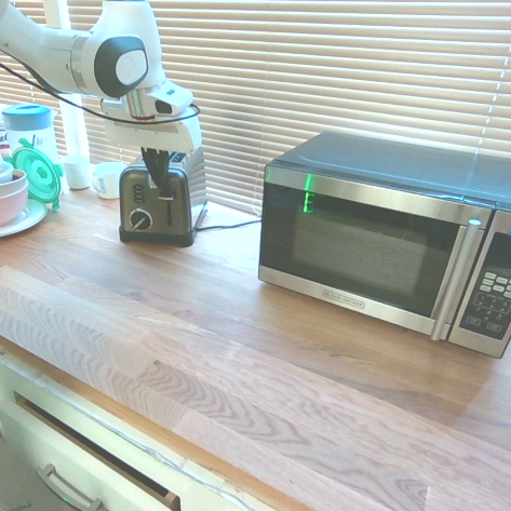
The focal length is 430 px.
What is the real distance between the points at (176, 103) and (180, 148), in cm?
9.1
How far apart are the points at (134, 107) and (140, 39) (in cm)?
11.9
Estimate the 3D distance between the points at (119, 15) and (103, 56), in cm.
8.0
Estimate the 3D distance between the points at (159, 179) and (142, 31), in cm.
29.0
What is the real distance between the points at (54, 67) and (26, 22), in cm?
6.6
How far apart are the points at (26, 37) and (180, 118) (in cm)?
25.7
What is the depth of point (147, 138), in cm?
81.1
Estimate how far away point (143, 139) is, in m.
0.818
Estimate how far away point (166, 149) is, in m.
0.825
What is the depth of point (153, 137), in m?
0.803
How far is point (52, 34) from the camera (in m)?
0.650
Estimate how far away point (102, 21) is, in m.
0.633
